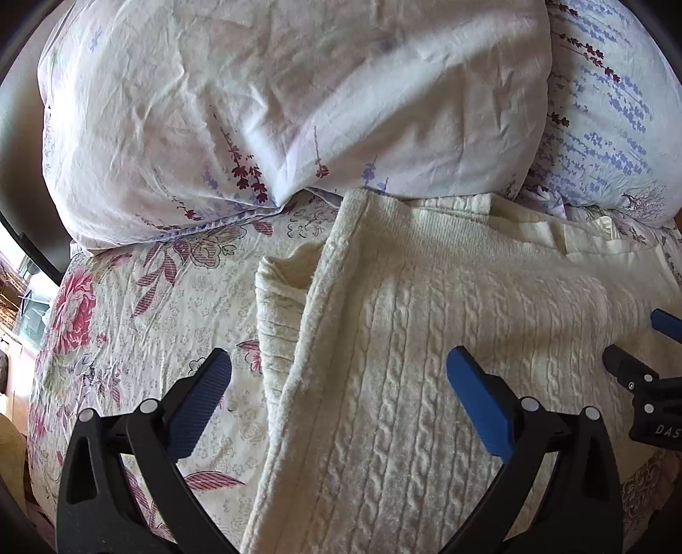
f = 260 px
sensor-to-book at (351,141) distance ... Not in view
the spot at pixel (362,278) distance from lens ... 15 cm
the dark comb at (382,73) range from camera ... Not in view
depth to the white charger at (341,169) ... Not in the image
